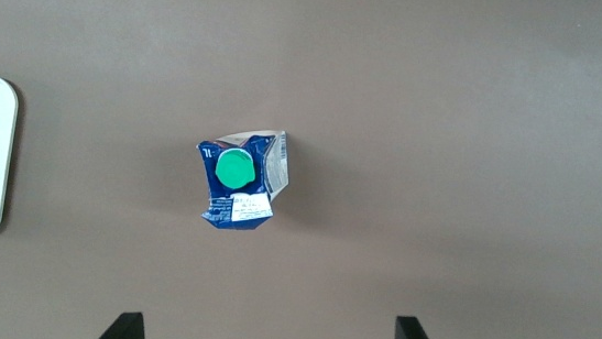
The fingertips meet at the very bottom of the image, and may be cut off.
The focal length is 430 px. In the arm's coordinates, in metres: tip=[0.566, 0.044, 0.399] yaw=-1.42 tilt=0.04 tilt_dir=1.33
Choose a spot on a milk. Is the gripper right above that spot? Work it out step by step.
Milk: at (239, 184)
Spot straight below the gripper: (301, 186)
Gap right in the picture: about -0.046 m
Gap up in the picture: about 0.029 m
Picture right, in the arm's axes = (cos(yaw), sin(yaw)) = (cos(-1.42), sin(-1.42)) = (0.150, -0.989)
Picture up, in the arm's axes = (-sin(yaw), cos(yaw)) = (0.989, 0.150)
Move = gap right * picture right + gap up * picture up = -0.046 * (0.150, -0.989) + 0.029 * (0.989, 0.150) = (0.022, 0.050) m
Goal = tip + move = (0.566, 0.044) + (0.022, 0.050) = (0.588, 0.094) m
Distance to move = sqrt(0.022^2 + 0.050^2) = 0.055 m
Lined up (within 0.02 m)? 0.055 >= 0.02, so no
